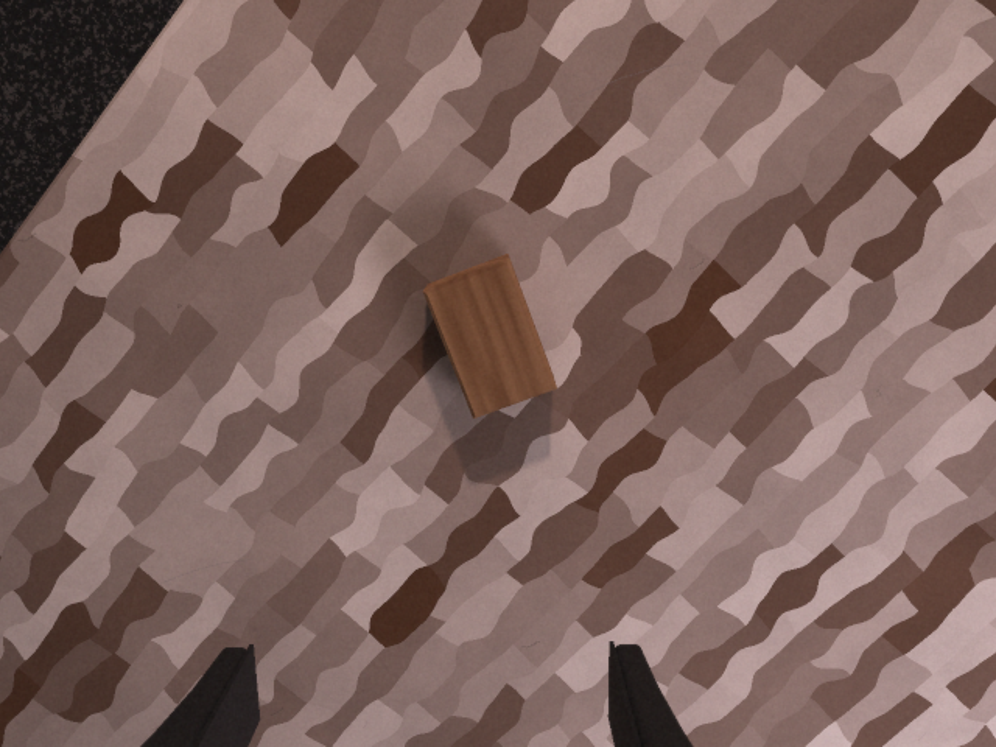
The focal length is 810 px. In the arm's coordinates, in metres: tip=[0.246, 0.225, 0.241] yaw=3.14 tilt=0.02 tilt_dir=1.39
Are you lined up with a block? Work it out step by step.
Block: at (489, 336)
Spot straight below the gripper: (472, 368)
Error right in the image ~ 0.006 m
Error up in the image ~ 0.012 m
Image right, in the arm's axes = (cos(yaw), sin(yaw)) = (cos(3.14), sin(3.14)) = (-1.000, 0.002)
Image up, in the arm's axes = (-sin(yaw), cos(yaw)) = (-0.002, -1.000)
Move = error right * image right + error up * image up = 0.006 * (-1.000, 0.002) + 0.012 * (-0.002, -1.000) = (-0.006, -0.012) m
Goal = tip + move = (0.246, 0.225) + (-0.006, -0.012) = (0.240, 0.213) m
Distance to move = sqrt((-0.006)**2 + (-0.012)**2) = 0.013 m
Lined up (within 0.02 m)? 0.013 < 0.02, so yes
